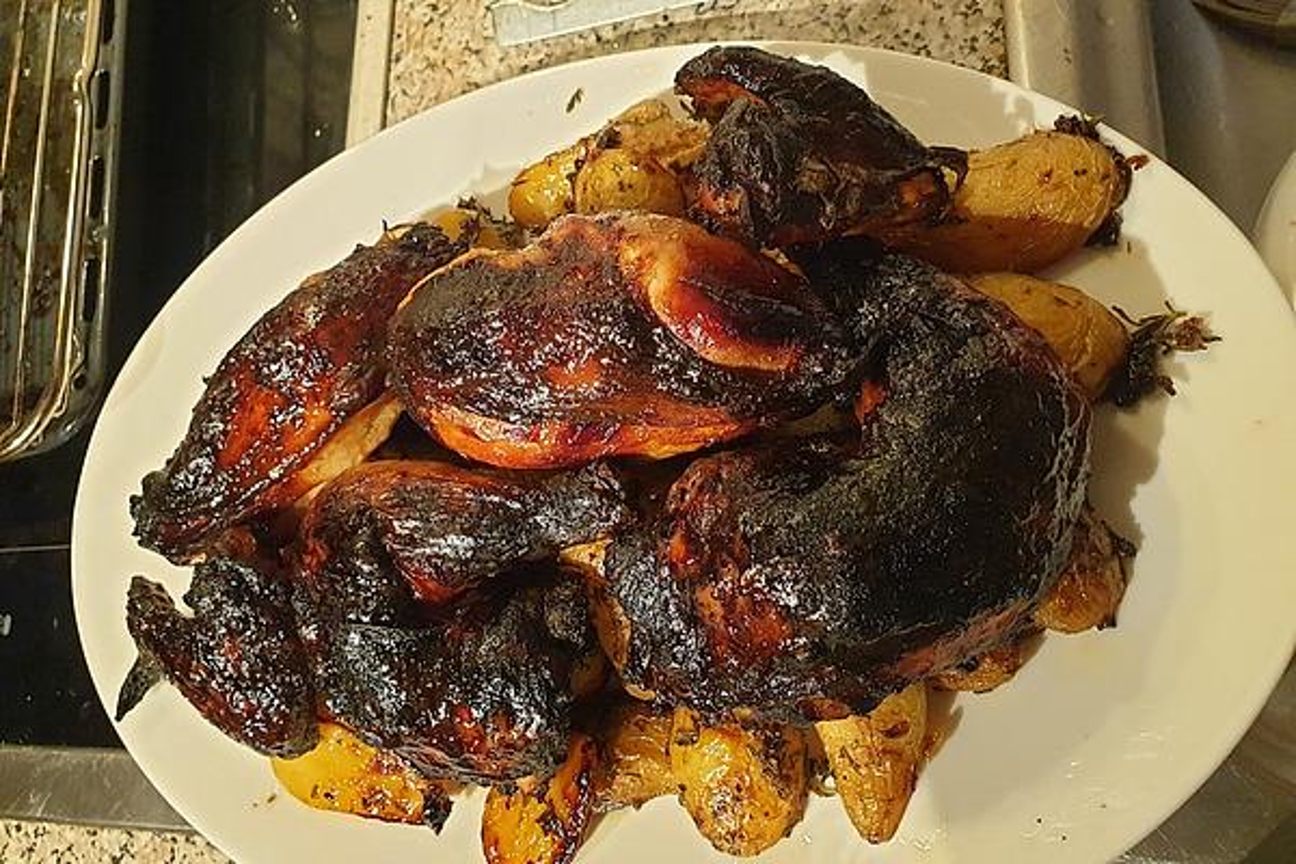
Is the roasted chicken near (664,541) small enough across to fit a 56 cm opening? Format: JSON
Answer:
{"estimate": true}
Would you mind estimating how wide the golden brown potato near (1022,206) is? Answer in cm. Format: JSON
Answer:
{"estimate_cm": 4.4}
Please, the length of the golden brown potato near (1022,206)? Answer in cm. Format: JSON
Answer:
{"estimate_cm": 8.0}
What's the depth to the roasted chicken near (664,541)? Answer in cm. Format: JSON
Answer:
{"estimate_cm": 61.9}
The roasted chicken near (664,541) — real length? Answer in cm. Format: JSON
Answer:
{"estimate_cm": 31.7}
